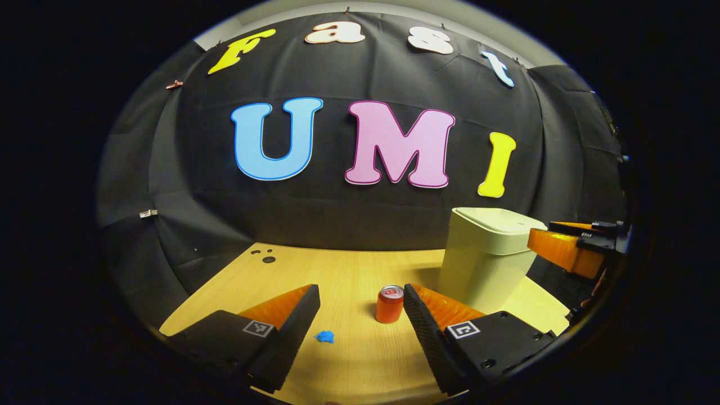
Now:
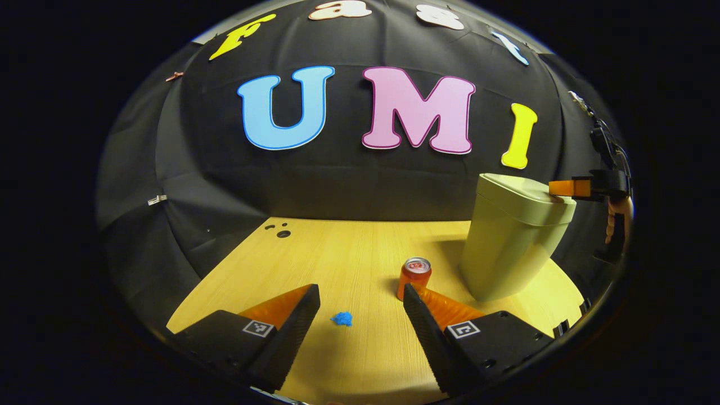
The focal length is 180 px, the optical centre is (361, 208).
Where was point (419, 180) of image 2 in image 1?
[397, 212]
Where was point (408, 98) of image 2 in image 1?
[389, 134]
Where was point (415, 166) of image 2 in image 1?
[394, 200]
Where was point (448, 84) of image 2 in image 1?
[428, 118]
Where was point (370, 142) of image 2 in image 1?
[352, 178]
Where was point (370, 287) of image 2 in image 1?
[351, 309]
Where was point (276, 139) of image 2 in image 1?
[265, 170]
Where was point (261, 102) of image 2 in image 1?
[253, 130]
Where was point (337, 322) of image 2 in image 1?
[320, 339]
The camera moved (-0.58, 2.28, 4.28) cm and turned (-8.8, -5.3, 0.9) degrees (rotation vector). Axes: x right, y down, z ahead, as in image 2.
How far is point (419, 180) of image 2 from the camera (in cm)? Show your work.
Same point in image 1: (397, 212)
Lens distortion: small
Without the rotation = (397, 212) rotated by (8.8, 5.3, -0.9) degrees = (415, 183)
Parallax in x = 415 - 419 = -4 px, too small to triangulate
Depth ≈ 57.8 cm
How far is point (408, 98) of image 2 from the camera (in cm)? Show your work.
Same point in image 1: (389, 134)
Lens distortion: too large to triangulate
Depth ≈ 43.3 cm
